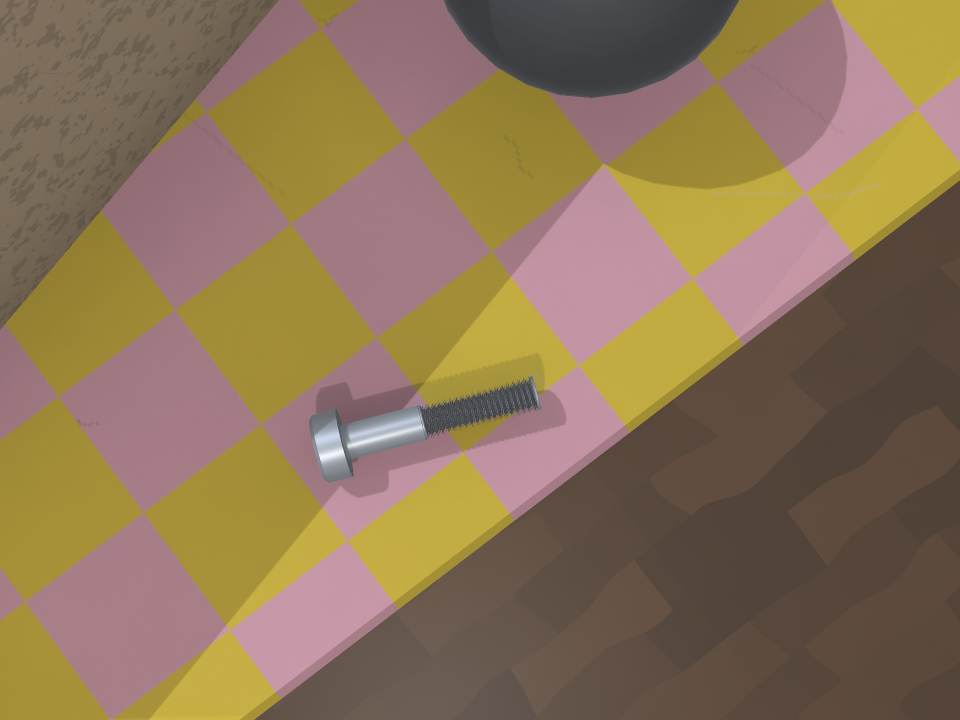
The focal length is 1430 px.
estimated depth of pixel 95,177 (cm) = 30.6
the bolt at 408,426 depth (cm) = 30.7
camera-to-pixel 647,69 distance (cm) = 28.4
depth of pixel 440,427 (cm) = 30.9
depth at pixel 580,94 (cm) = 29.4
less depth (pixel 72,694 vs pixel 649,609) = pixel 72,694
